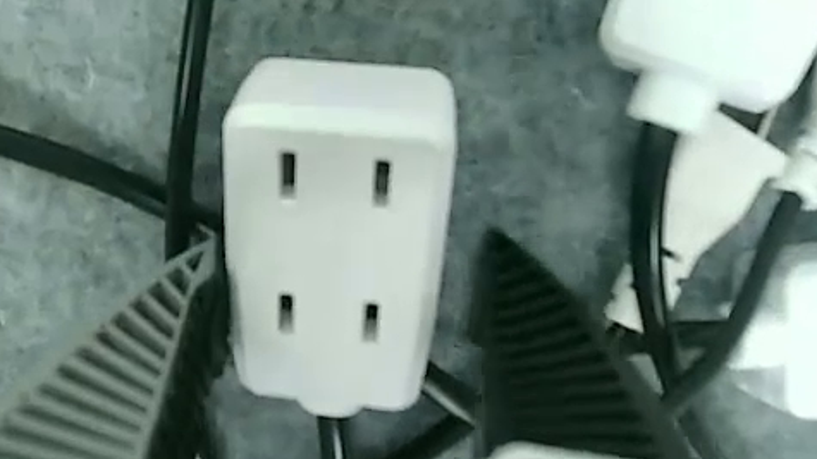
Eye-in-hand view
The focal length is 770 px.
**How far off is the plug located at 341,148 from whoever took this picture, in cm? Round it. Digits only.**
10

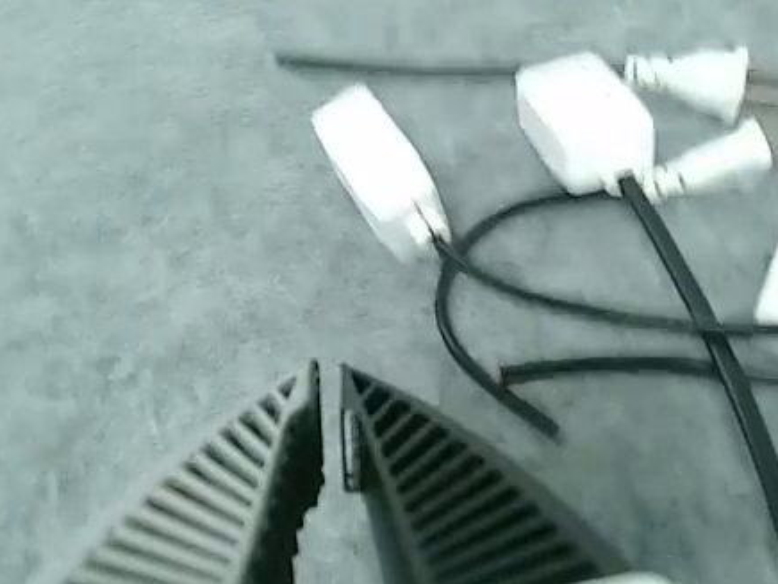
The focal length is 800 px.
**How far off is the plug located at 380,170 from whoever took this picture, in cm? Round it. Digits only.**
24

